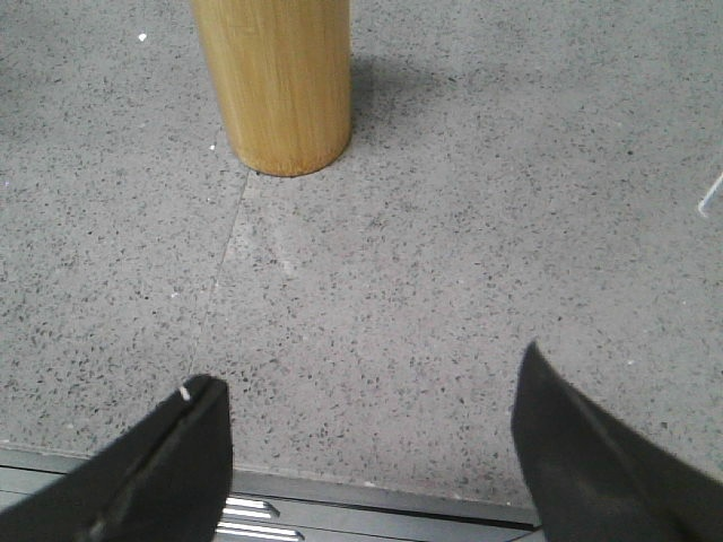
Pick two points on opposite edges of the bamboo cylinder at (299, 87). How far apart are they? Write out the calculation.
Actual size ~ 7.4 cm
Edges: (216, 89), (350, 86)
Size in pixels = sqrt((350 - 216)**2 + (89 - 86)**2) = 134 px
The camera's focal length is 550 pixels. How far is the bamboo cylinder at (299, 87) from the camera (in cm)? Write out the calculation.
Depth = focal length * actual size / size in pixels = 550 * 7.4 / 134 = 30.4 cm
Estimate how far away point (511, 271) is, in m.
0.31
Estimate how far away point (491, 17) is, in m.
0.43
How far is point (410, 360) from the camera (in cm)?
28.3
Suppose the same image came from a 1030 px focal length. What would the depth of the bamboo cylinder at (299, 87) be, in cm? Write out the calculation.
Depth = focal length * actual size / size in pixels = 1030 * 7.4 / 134 = 56.9 cm
